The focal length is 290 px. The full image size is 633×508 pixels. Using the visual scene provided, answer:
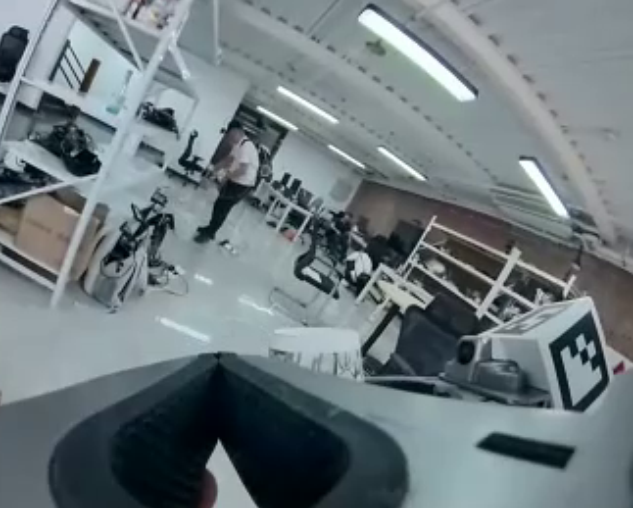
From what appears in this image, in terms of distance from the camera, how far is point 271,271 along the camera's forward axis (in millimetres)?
3916

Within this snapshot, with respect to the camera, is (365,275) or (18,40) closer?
(18,40)

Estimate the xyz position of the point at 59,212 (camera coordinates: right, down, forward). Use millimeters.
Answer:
(-1155, -163, 999)

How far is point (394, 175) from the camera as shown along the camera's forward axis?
563.8 cm

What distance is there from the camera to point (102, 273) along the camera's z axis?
51.97 inches

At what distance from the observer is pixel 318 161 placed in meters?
5.078

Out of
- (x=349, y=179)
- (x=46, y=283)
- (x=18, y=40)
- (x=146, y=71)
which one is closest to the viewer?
(x=146, y=71)

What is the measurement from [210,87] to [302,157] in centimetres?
200.0

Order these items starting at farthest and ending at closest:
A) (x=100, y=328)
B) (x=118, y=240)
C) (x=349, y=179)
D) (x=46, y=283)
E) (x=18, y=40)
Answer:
(x=349, y=179), (x=18, y=40), (x=118, y=240), (x=100, y=328), (x=46, y=283)

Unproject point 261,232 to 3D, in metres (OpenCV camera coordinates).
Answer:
(-0.902, -0.356, 4.936)

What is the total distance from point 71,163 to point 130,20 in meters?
0.758

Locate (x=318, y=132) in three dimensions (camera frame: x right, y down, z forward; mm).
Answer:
(111, -2075, 4961)

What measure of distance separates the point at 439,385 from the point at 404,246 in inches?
228.48

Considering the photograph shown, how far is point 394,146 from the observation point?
5.296 meters

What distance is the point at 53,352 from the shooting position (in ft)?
3.079

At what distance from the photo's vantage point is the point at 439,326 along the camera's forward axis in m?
1.754

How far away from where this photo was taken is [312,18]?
9.156 feet

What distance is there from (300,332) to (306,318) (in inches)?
121.06

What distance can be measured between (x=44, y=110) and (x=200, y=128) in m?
2.725

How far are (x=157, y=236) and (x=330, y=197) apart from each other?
3.940m

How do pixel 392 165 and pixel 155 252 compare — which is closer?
pixel 155 252

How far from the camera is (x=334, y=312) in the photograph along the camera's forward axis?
13.020 ft

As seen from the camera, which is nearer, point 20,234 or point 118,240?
point 20,234
